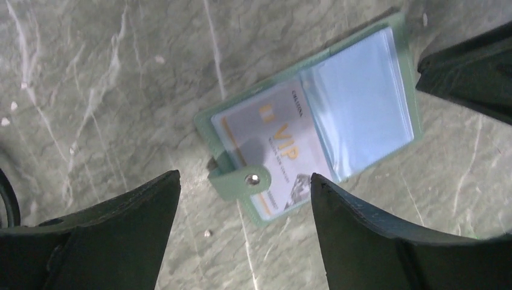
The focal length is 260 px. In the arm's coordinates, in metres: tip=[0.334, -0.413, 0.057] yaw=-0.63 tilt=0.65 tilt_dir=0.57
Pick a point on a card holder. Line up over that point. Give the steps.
Card holder: at (367, 121)
Where the gripper would land: (233, 157)
Gap right in the picture ~ 0.102 m
Gap up in the picture ~ 0.023 m
Picture right, in the arm's axes = (cos(yaw), sin(yaw)) = (cos(-0.63), sin(-0.63)) = (0.808, -0.589)
Picture up, in the arm's axes = (-sin(yaw), cos(yaw)) = (0.589, 0.808)
Move = gap right * picture right + gap up * picture up = 0.102 * (0.808, -0.589) + 0.023 * (0.589, 0.808) = (0.096, -0.041) m
Target = tip + move = (0.334, -0.413) + (0.096, -0.041) = (0.430, -0.454) m
Length of the move = sqrt(0.096**2 + (-0.041)**2) = 0.104 m
Lined up before the move (within 0.02 m)? 0.104 >= 0.02, so no
